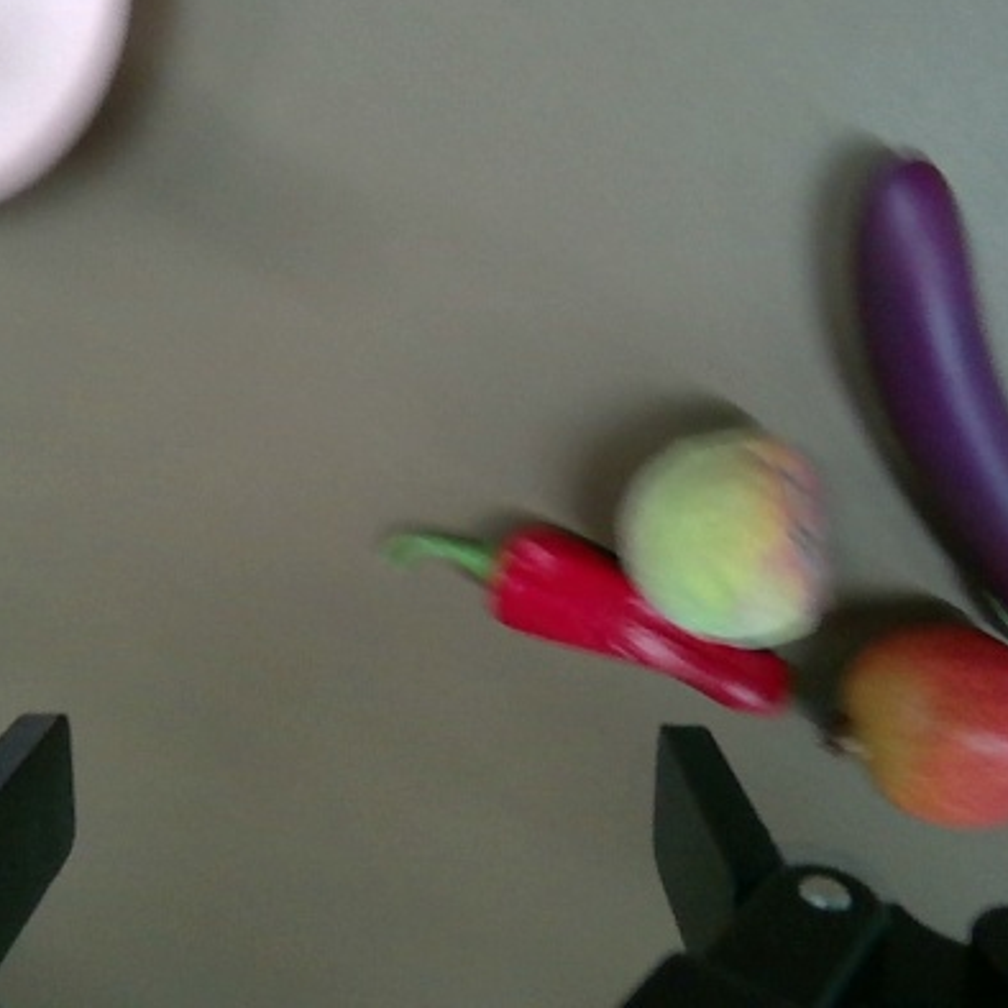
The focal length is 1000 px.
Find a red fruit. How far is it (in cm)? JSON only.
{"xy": [958, 727], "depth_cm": 36.6}
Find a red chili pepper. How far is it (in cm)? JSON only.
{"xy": [559, 587], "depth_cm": 39.3}
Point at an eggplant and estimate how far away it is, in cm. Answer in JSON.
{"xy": [945, 405], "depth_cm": 35.1}
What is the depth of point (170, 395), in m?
0.415
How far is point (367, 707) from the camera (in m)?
0.462
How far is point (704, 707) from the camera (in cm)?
44.4
